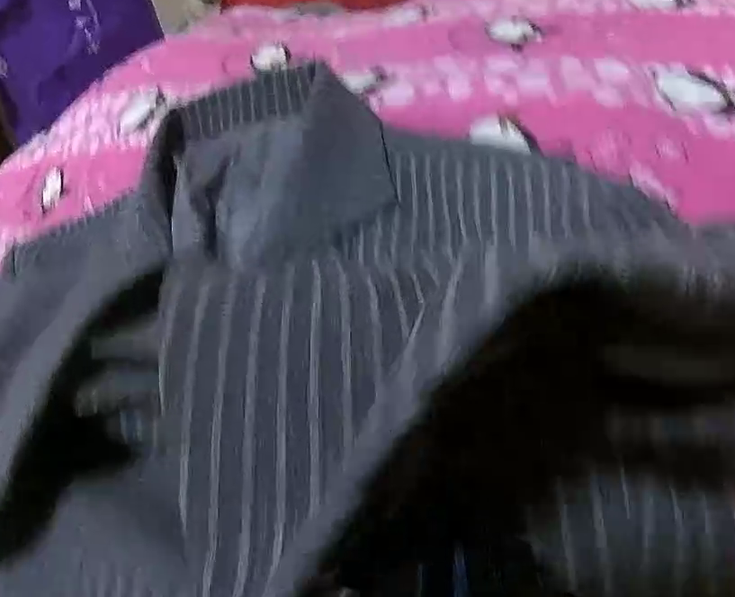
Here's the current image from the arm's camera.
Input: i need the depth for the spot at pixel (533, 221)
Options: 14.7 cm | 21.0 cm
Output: 21.0 cm
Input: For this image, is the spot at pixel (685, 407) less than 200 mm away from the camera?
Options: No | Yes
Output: Yes
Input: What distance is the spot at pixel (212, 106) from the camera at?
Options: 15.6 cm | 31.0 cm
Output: 31.0 cm
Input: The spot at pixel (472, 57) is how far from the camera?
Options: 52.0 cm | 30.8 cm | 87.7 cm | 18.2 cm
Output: 30.8 cm
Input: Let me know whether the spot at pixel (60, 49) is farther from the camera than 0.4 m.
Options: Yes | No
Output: Yes
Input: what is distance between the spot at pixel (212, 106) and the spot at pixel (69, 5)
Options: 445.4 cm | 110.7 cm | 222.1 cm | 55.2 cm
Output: 55.2 cm
